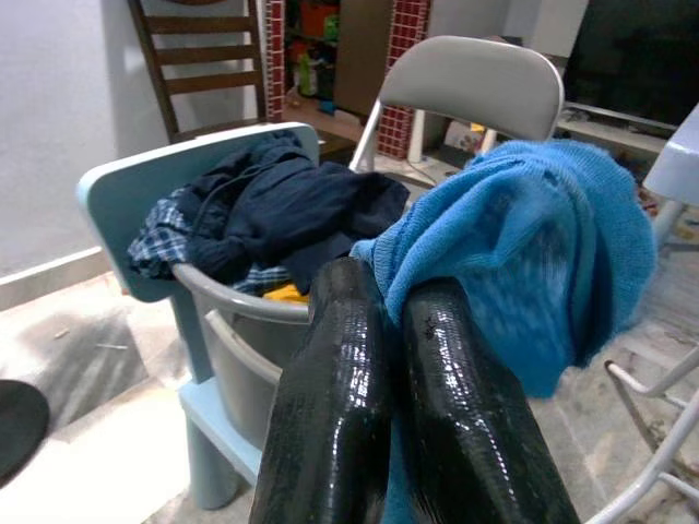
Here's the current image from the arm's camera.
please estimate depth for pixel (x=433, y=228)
approximately 3.3 in
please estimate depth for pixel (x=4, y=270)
approximately 45.8 in
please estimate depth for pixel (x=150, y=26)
approximately 45.7 in
